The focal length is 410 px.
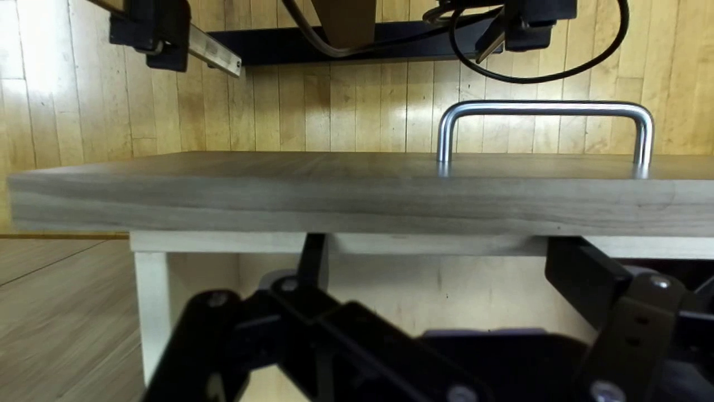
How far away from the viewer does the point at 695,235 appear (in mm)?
139

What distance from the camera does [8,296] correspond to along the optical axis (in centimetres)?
59.2

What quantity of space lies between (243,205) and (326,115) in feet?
2.718

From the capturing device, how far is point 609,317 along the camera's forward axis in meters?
0.093

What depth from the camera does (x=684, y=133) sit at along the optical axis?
90.7cm

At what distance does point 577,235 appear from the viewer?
0.472ft

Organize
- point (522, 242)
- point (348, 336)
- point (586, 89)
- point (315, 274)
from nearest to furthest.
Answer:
point (348, 336), point (315, 274), point (522, 242), point (586, 89)

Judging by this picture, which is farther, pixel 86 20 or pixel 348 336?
pixel 86 20

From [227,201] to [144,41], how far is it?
0.386 feet

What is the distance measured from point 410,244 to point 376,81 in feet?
2.735

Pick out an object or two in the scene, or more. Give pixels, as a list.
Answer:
- tubular metal handle (544, 108)

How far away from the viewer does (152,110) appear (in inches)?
38.27

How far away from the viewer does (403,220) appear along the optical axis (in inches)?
5.55

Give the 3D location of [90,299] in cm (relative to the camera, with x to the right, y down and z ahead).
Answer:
(-38.2, 14.0, 58.1)

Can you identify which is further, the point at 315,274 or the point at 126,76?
the point at 126,76

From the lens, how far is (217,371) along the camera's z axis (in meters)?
0.085

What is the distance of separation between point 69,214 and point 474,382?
14.6 cm

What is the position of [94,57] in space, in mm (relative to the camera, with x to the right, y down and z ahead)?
(-624, -338, 962)
